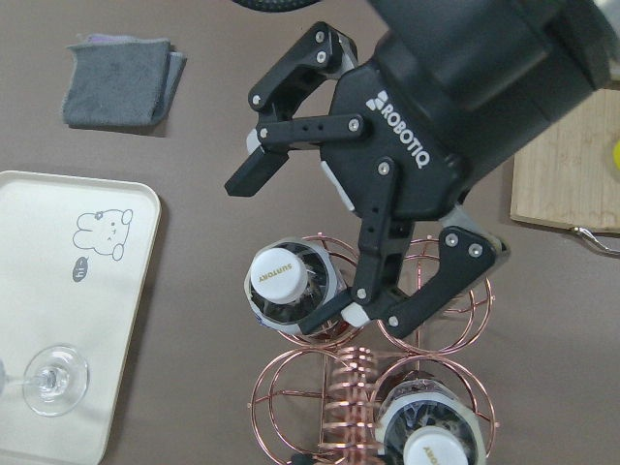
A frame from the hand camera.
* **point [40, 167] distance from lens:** 53.7 cm.
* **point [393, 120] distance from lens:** 19.6 cm.
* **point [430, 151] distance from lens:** 18.7 cm.
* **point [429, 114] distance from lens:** 17.8 cm.
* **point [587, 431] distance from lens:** 41.5 cm.
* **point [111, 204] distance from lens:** 51.5 cm.
